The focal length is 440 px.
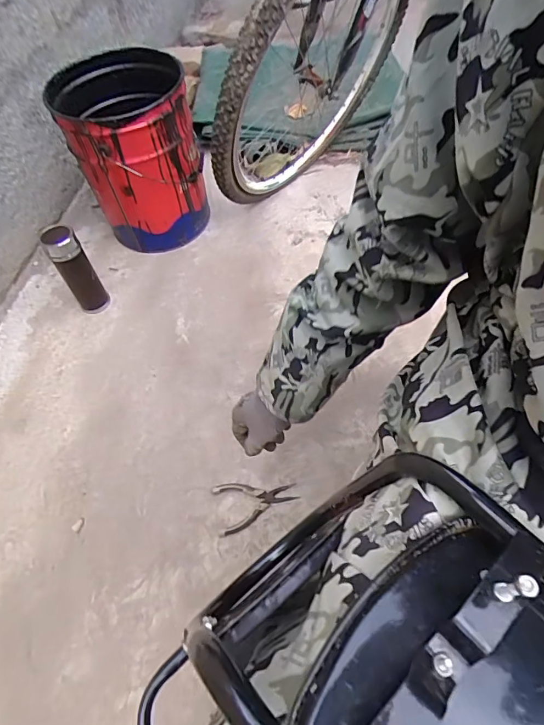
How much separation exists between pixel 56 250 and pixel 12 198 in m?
0.29

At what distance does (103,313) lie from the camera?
1.04 meters

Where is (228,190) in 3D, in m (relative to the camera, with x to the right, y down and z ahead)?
(-0.103, -0.407, 1.030)

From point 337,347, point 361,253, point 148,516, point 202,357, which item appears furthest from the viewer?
point 202,357

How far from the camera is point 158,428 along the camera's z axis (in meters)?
0.89

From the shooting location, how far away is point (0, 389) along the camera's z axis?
944 mm

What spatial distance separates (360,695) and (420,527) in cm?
10.6

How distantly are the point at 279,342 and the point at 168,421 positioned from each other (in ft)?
1.47

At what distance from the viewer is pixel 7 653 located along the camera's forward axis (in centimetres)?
68.8

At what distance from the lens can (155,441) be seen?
87.2cm

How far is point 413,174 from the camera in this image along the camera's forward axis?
28.8cm

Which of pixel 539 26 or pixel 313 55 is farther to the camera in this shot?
pixel 313 55

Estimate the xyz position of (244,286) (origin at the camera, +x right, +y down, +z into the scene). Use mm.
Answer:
(-69, -188, 1078)

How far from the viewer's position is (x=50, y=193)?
1.16 m

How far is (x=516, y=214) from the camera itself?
0.24m

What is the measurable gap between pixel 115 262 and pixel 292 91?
2.706 ft

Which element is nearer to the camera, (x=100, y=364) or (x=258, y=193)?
(x=100, y=364)

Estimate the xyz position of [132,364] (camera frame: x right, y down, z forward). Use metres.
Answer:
(-0.311, 0.005, 0.970)

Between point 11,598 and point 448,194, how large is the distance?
2.854 ft

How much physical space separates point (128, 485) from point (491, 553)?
684mm

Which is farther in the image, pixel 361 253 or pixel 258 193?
pixel 258 193

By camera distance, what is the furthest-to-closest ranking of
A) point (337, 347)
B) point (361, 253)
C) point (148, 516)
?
point (148, 516) → point (337, 347) → point (361, 253)

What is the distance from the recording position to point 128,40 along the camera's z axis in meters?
1.41
